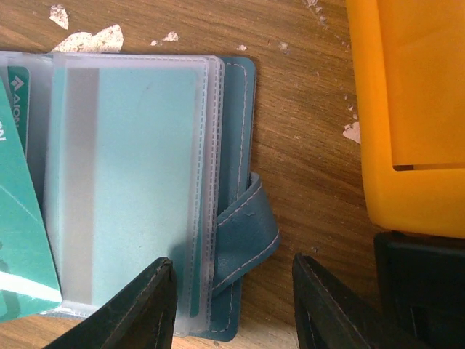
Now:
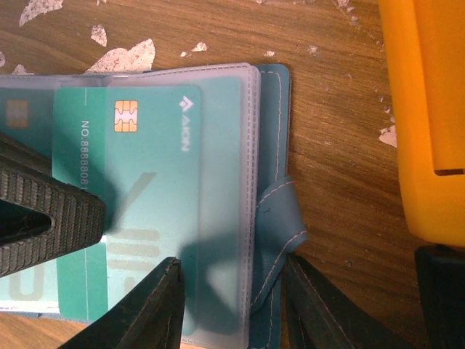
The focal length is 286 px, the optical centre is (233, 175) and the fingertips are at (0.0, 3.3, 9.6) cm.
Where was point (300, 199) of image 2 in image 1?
[270, 191]
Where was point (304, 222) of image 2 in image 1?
[274, 212]
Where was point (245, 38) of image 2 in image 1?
[217, 30]
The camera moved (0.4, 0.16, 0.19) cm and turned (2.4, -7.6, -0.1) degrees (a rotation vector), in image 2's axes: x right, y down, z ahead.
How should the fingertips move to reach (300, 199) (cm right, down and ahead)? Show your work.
Same point in image 1: (270, 191)
Lens distortion: small
Corrected for the turn = (270, 191) rotated by (-2.4, 7.6, 0.1) degrees = (310, 204)
Parallax in x = 310 − 300 = 10 px
Pixels from centre = 310 − 233 = 77 px
Depth = (focal length × move right − pixels from centre × move ahead) ÷ parallax = (286 × 0.4 − 77 × 0.19) ÷ 10 = (114.4 − 14.63) ÷ 10 = 99.77 ÷ 10 = 10.0 cm
Right of the camera = (x − centre x) × depth ÷ focal length = (300 − 233) × 10.0 ÷ 286 = 2.3 cm
Down from the camera = (y − centre y) × depth ÷ focal length = (199 − 175) × 10.0 ÷ 286 = 0.8 cm
From the fingertips = (right, down, depth) − fingertips = (2.3, 0.8, 10.0) − (0.0, 3.3, 9.6) = (2.3, -2.5, 0.4) cm
Between the fingers? no
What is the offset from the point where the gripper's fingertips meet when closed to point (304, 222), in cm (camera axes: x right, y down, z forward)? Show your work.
Same point in image 1: (274, 212)
Lens distortion: small
Corrected for the turn = (274, 212) rotated by (-2.4, 7.6, 0.1) degrees = (314, 226)
Parallax in x = 314 − 304 = 10 px
Pixels from centre = 314 − 233 = 81 px
Depth = (focal length × move right − pixels from centre × move ahead) ÷ parallax = (286 × 0.4 − 81 × 0.19) ÷ 10 = (114.4 − 15.39) ÷ 10 = 99.01 ÷ 10 = 9.9 cm
Right of the camera = (x − centre x) × depth ÷ focal length = (304 − 233) × 9.9 ÷ 286 = 2.5 cm
Down from the camera = (y − centre y) × depth ÷ focal length = (222 − 175) × 9.9 ÷ 286 = 1.6 cm
From the fingertips = (right, down, depth) − fingertips = (2.5, 1.6, 9.9) − (0.0, 3.3, 9.6) = (2.5, -1.7, 0.3) cm
Between the fingers? maybe
